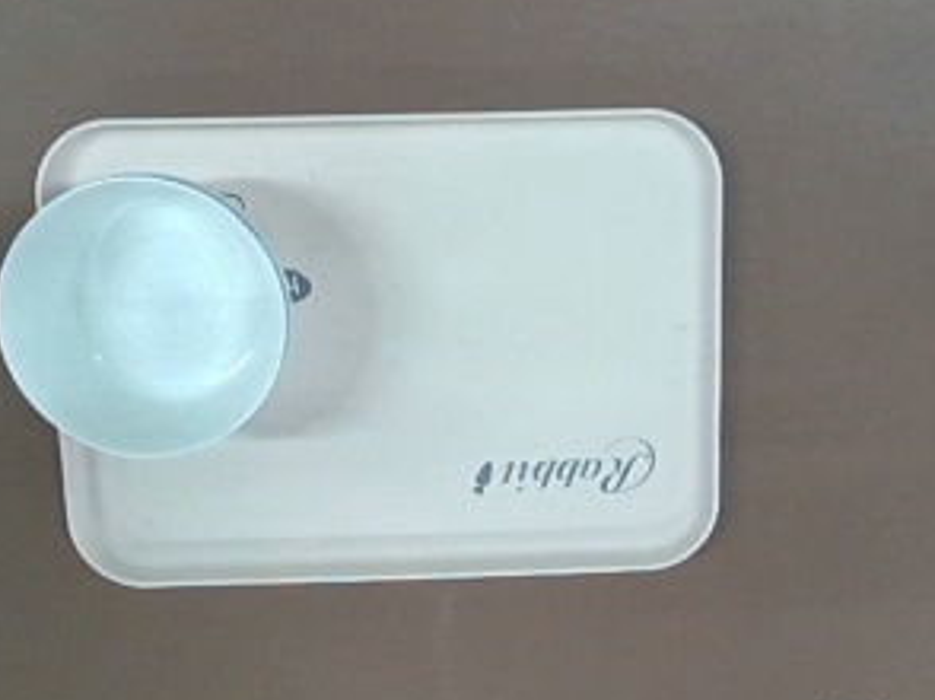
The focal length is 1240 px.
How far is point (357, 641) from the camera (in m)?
0.60
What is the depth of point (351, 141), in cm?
55.5
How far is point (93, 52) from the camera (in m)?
0.54
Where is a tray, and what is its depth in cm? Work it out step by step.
Pixel: (472, 294)
Endpoints: (378, 117), (387, 581)
Size in the image = √((387 - 378)² + (581 - 117)²) = 464 px
Physical size ≈ 22.2 cm
Depth = focal length · physical size / size in the image = 1240 · 22.2 / 464 = 59.3 cm
